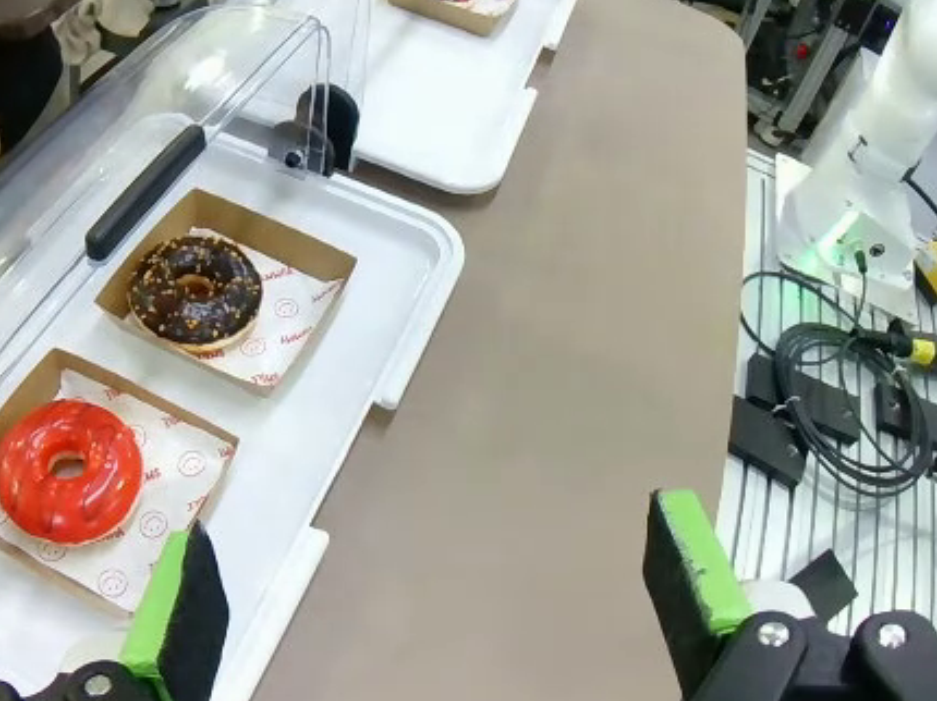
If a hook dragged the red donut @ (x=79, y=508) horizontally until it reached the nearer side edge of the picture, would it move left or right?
left
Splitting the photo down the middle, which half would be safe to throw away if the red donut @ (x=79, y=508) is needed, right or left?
right
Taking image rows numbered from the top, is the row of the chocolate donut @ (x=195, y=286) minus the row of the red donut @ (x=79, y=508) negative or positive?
negative
